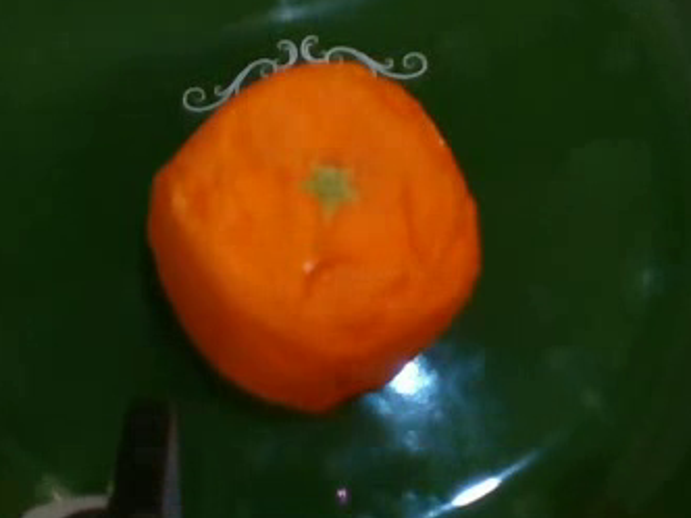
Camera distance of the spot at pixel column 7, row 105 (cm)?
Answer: About 26.8 centimetres from the camera.
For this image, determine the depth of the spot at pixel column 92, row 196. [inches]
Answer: Around 10.5 inches.
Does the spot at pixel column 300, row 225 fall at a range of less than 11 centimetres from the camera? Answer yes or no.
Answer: No.
